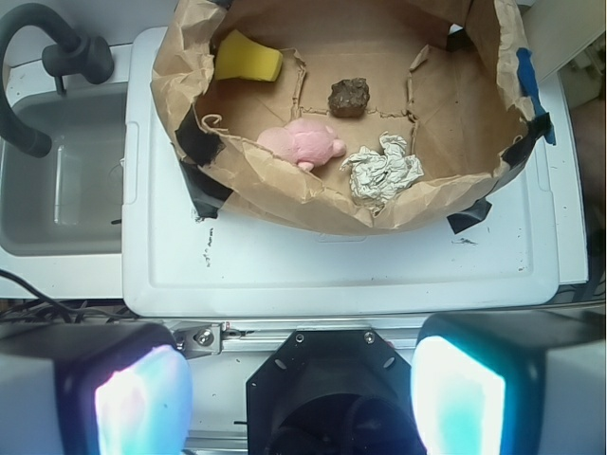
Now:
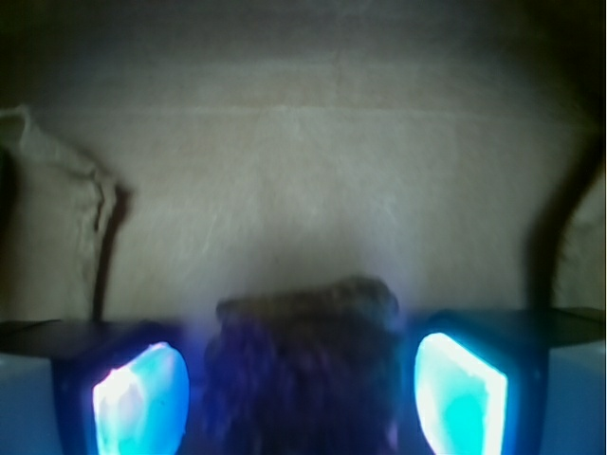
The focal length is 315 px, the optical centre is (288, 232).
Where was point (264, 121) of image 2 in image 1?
[337, 56]
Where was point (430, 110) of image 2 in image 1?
[378, 52]
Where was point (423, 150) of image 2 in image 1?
[377, 61]
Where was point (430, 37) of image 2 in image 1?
[378, 34]
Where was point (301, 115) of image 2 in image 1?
[346, 54]
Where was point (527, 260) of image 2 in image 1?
[406, 85]
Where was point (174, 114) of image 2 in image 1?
[316, 55]
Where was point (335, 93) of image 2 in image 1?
[354, 49]
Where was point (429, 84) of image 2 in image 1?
[378, 46]
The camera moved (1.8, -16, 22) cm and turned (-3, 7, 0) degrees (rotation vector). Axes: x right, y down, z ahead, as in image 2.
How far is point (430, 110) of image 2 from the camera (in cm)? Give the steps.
Same point in image 1: (378, 52)
Lens distortion: small
Without the rotation = (378, 52) rotated by (3, -7, 0) degrees = (340, 35)
Parallax in x = 340 - 430 = -90 px
Pixels from centre = 340 - 288 = 52 px
Depth = (focal length * move right - pixels from centre * move ahead) / parallax = (315 * 1.8 - 52 * 22) / (-90) = (567 - 1144) / (-90) = -577 / (-90) = 6.4 cm
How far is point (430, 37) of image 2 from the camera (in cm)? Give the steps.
Same point in image 1: (378, 34)
Lens distortion: too large to triangulate
Depth by eye ≈ 7.2 cm
